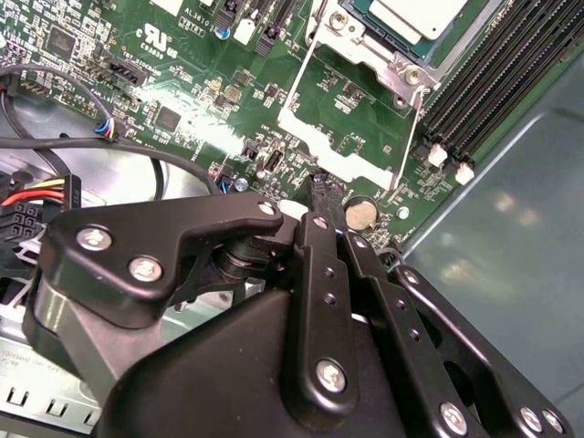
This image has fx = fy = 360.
Verify: the spot at 565,176 has smaller depth from the camera than the spot at 200,286. no
Would you say the spot at 355,159 sits under 50 cm away from the camera? yes
Answer this for the image: the spot at 566,257 closer to the camera than the spot at 312,108? yes
Is the camera closer to the spot at 472,277 than to the spot at 140,351? no
